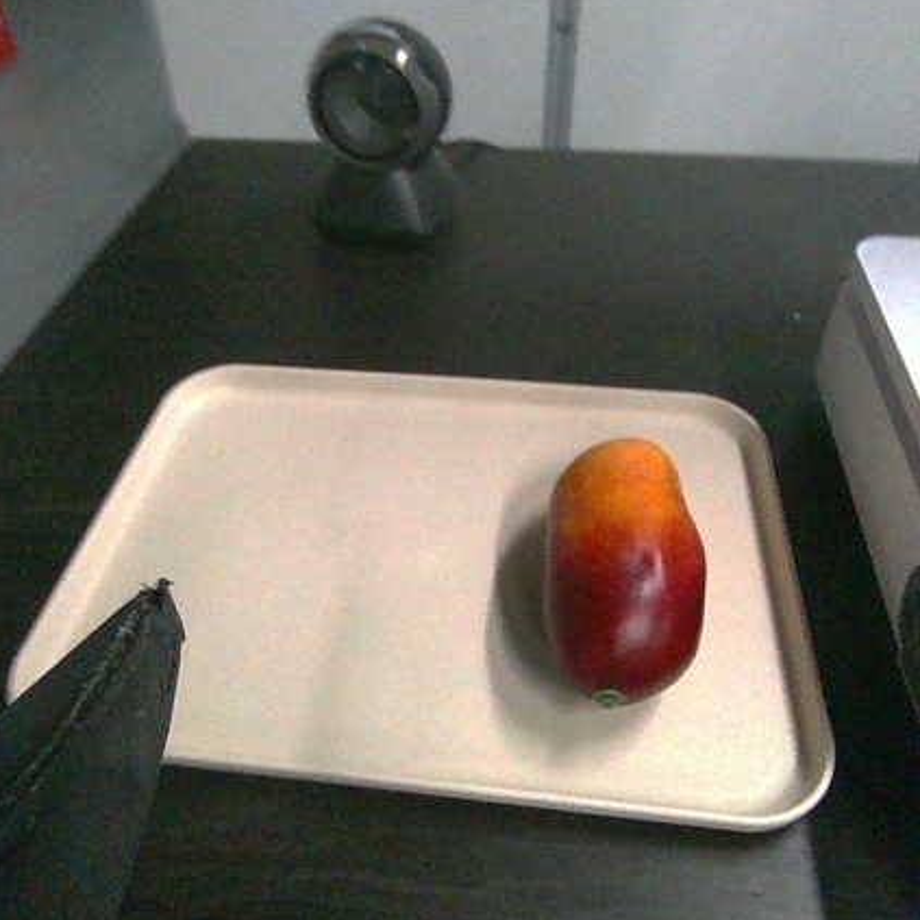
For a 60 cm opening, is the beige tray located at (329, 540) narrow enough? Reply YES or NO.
YES
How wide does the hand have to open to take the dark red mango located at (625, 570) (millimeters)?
The dark red mango located at (625, 570) has a width of 58 mm.
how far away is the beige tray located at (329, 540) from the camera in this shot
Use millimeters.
The depth of the beige tray located at (329, 540) is 392 mm.
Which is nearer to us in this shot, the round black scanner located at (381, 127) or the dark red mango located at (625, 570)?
Comparing how far the round black scanner located at (381, 127) and the dark red mango located at (625, 570) are from the camera, the nearer is the dark red mango.
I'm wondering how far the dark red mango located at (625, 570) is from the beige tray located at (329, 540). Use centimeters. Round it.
Measured point to point, the beige tray located at (329, 540) and the dark red mango located at (625, 570) are 14 cm apart.
